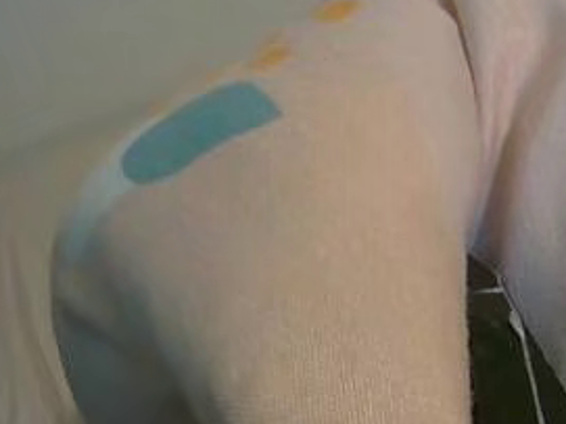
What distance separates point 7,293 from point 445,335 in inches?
29.67

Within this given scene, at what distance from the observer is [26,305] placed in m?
0.760

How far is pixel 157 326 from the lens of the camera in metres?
0.077

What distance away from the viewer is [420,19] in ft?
0.375

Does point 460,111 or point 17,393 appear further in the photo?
point 17,393

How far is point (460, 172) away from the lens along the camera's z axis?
0.290 ft

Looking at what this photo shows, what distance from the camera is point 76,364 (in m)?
0.103

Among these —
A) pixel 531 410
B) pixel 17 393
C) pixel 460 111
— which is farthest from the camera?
pixel 17 393

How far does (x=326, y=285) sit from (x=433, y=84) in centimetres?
3.8

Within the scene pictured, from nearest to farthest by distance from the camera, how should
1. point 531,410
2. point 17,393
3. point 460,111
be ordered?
point 531,410 < point 460,111 < point 17,393

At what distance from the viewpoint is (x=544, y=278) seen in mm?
91

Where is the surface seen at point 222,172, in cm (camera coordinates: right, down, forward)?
(-0.6, -0.4, 8.5)

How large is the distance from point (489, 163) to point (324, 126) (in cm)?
2.5

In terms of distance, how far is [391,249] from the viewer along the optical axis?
0.073 meters

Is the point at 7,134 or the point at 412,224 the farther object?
the point at 7,134

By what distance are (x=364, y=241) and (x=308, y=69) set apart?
0.108 feet

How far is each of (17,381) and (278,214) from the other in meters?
0.673

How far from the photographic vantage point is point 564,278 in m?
0.090

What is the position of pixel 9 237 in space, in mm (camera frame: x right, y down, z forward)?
(-259, 23, 830)

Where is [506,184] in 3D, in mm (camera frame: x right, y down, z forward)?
(26, -3, 99)

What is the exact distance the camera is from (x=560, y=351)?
0.087m

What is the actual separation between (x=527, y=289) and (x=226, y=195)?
0.035 meters

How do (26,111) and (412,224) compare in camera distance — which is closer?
(412,224)
